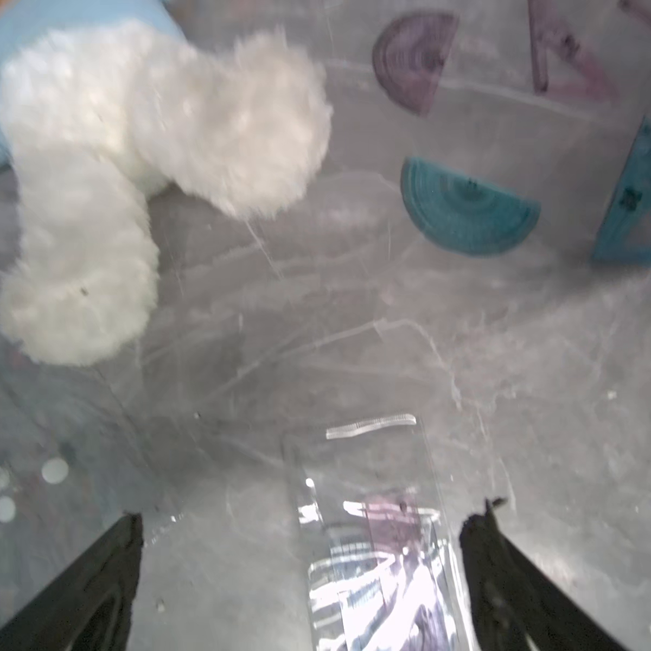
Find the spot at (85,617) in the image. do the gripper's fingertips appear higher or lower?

The gripper's fingertips are higher in the image.

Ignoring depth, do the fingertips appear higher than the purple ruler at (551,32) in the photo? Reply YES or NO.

NO.

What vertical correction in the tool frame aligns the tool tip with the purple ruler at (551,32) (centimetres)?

In the gripper's frame, the vertical correction needed to align with the purple ruler at (551,32) is 15.7 centimetres up.

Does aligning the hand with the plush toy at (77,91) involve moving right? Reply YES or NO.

NO

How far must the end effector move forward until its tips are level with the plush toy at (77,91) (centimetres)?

Around 16.0 centimetres to go.

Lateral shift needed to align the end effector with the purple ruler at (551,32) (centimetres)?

Roughly 20.4 centimetres to the right for the purple ruler at (551,32).

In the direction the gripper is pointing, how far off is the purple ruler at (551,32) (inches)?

Roughly 12.3 inches.

